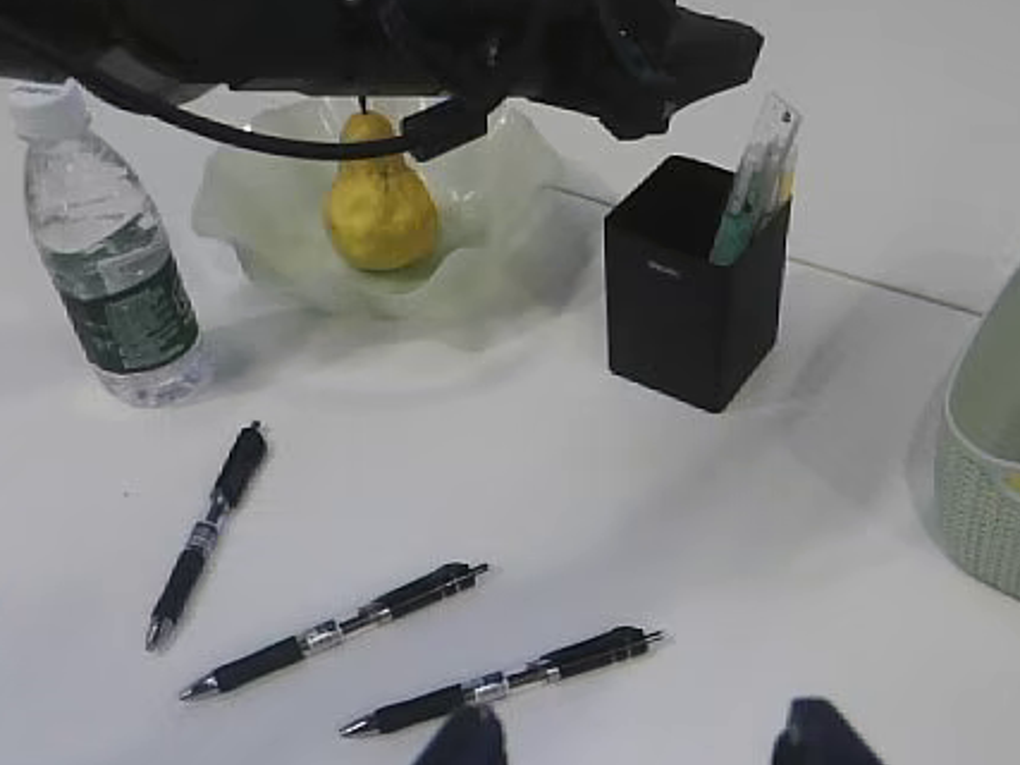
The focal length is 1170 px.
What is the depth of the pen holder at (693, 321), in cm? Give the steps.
True size ≈ 12.6 cm
Opposite edges: (678, 398), (704, 163)
Size in pixels = sqrt((704 - 678)^2 + (398 - 163)^2) = 236 px
Distance = focal length * true size / size in pixels = 1170 * 12.6 / 236 = 62.5 cm
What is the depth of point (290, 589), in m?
0.569
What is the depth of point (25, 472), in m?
0.624
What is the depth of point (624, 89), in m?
0.431
